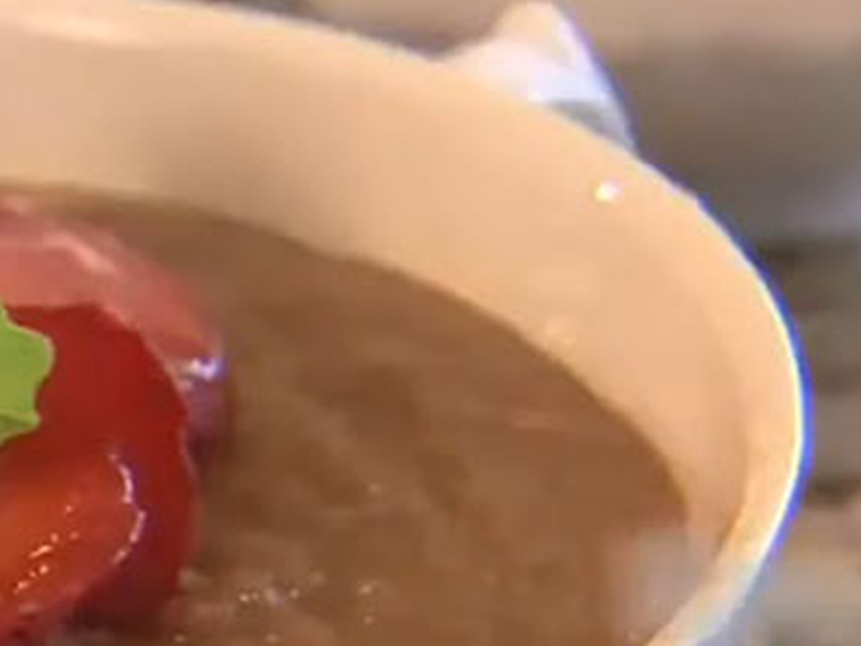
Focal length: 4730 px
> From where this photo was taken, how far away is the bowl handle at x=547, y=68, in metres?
0.369 metres, roughly.
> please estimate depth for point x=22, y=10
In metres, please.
Around 0.389 metres.
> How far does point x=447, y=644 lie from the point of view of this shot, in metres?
Depth: 0.312 metres.
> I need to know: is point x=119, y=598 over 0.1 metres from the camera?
yes
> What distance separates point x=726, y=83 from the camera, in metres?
I'd estimate 0.397 metres.
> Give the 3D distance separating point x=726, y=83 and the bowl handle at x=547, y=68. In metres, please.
About 0.034 metres, straight-line.
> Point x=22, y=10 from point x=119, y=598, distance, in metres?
0.089 metres or so.
